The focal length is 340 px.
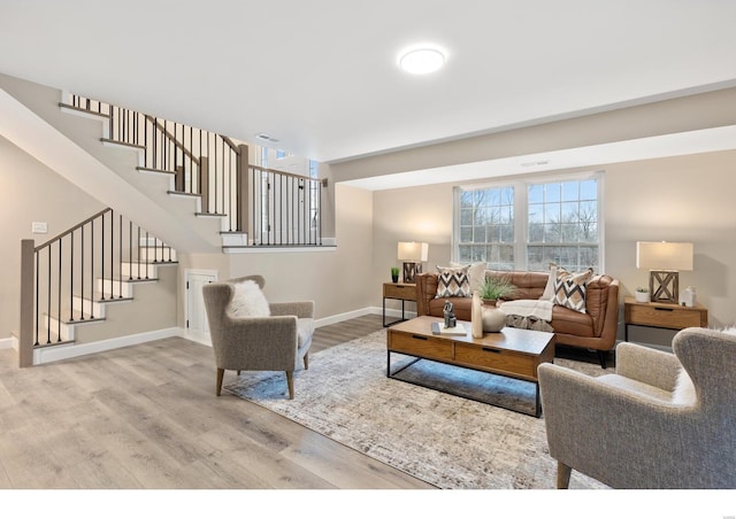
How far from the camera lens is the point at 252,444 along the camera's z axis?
6.70 feet

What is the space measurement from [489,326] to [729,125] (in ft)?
8.22

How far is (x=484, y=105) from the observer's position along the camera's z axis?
10.2 feet

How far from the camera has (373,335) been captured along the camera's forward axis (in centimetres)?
449

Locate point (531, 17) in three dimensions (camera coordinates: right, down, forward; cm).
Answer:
(92, -136, 194)

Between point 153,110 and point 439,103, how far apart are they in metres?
2.68

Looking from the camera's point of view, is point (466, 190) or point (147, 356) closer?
point (147, 356)

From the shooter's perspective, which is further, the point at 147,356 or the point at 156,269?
the point at 156,269

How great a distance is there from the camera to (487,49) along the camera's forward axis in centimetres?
225

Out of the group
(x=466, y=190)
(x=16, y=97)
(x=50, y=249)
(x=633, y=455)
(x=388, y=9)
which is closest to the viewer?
(x=633, y=455)

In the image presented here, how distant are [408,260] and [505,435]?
3.20 metres

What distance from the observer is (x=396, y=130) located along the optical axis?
3809mm

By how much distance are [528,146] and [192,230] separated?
3721mm

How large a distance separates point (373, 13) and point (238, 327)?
7.44 ft

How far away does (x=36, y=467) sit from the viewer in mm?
1822

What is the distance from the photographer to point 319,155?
4.89 m

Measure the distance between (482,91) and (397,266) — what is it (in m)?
3.30

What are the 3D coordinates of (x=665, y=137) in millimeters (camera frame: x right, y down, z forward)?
(2644, -1089, 3064)

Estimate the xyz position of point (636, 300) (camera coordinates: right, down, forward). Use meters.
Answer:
(2.85, 0.43, 3.65)

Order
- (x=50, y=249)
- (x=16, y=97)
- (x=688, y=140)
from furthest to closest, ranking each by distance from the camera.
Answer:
(x=50, y=249) > (x=688, y=140) > (x=16, y=97)

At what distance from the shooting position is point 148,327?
4254mm

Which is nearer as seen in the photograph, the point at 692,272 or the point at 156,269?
the point at 692,272

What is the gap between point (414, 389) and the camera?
9.20ft
